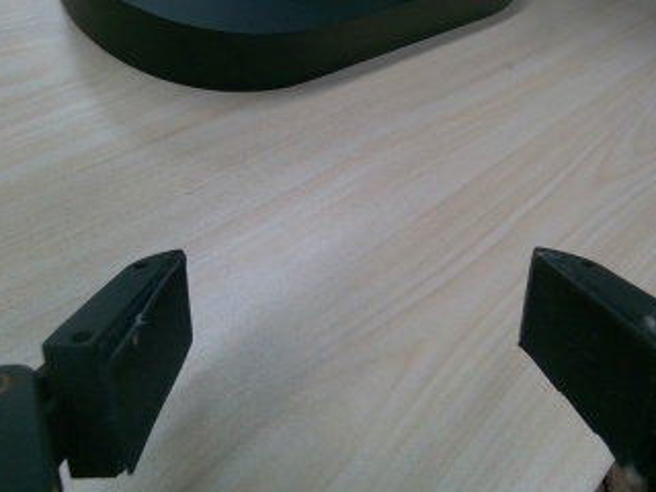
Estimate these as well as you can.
- sensor-to-point [568, 367] distance: 8.7cm
- point [31, 259] distance from point [156, 441]: 6.9cm
- point [156, 441] z-depth: 12.2cm
- camera-to-point [380, 431] distance: 13.8cm
- camera range to point [31, 259]: 13.6cm
- point [148, 224] depth (from camera): 15.2cm
